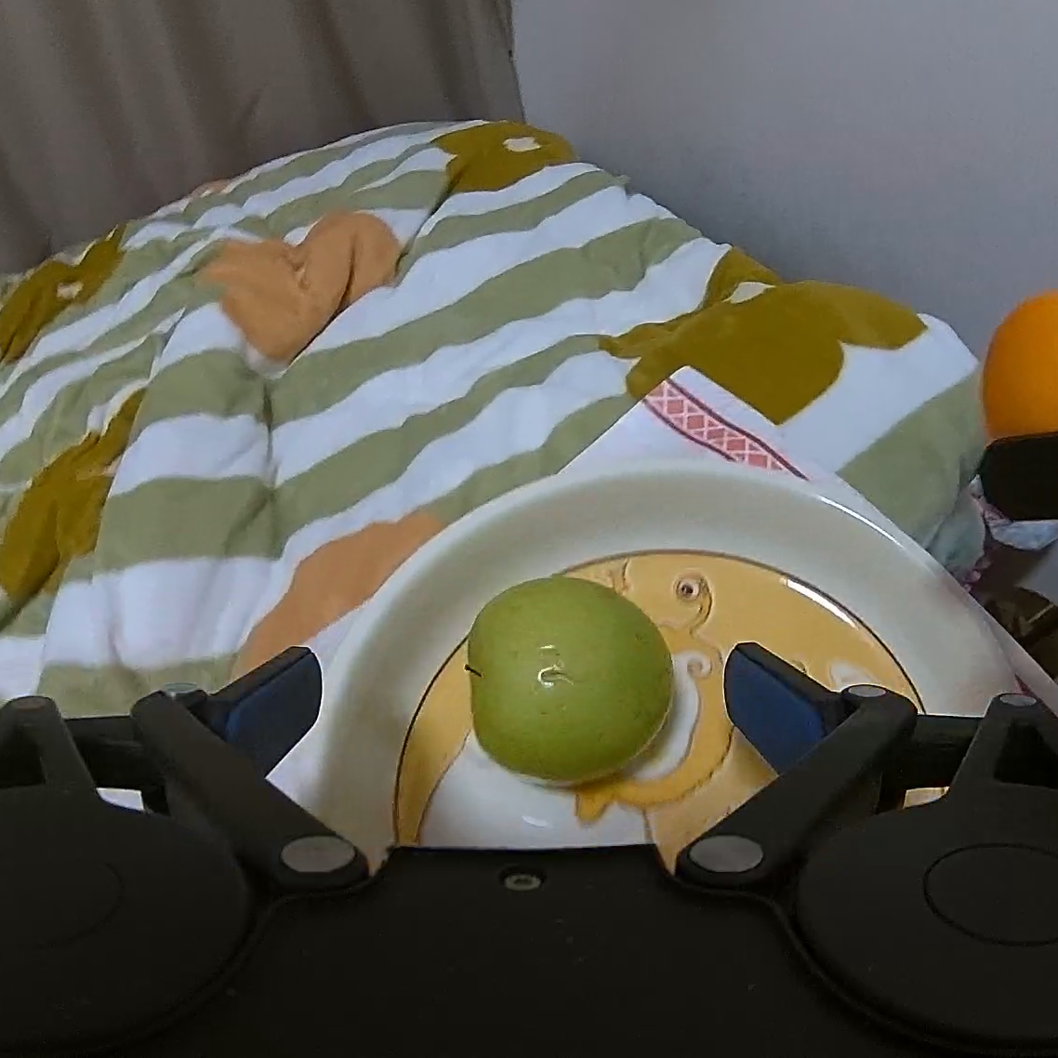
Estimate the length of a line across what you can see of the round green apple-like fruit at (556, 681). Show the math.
True size ≈ 5.1 cm
Opposite edges: (470, 690), (673, 669)
Size in pixels = sqrt((673 - 470)^2 + (690 - 669)^2) = 204 px
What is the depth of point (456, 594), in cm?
20.8
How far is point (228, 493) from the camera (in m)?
0.49
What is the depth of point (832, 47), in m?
0.56
